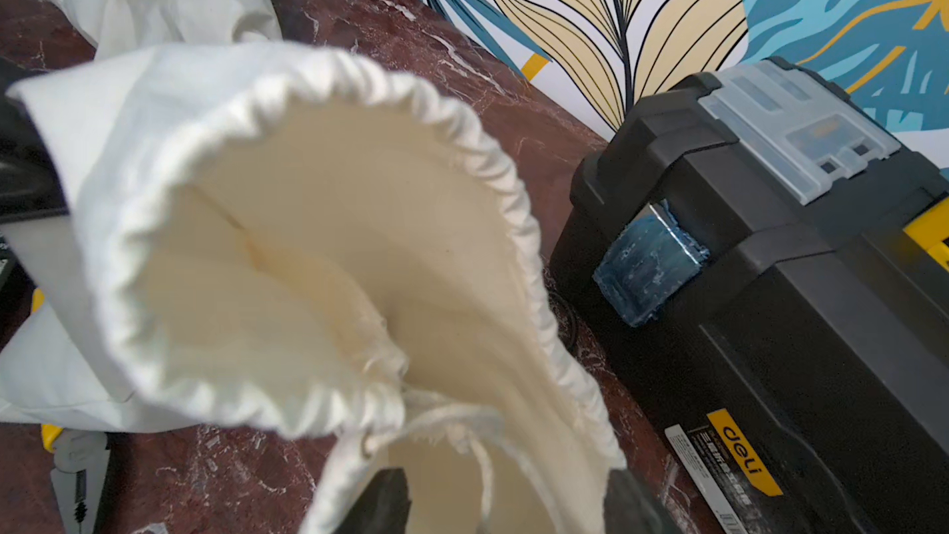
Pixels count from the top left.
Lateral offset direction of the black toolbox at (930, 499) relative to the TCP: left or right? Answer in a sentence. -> The answer is right.
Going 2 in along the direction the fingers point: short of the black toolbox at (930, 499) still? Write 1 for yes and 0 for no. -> 1
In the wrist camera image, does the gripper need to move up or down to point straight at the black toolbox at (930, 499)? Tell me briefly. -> In the picture, down.
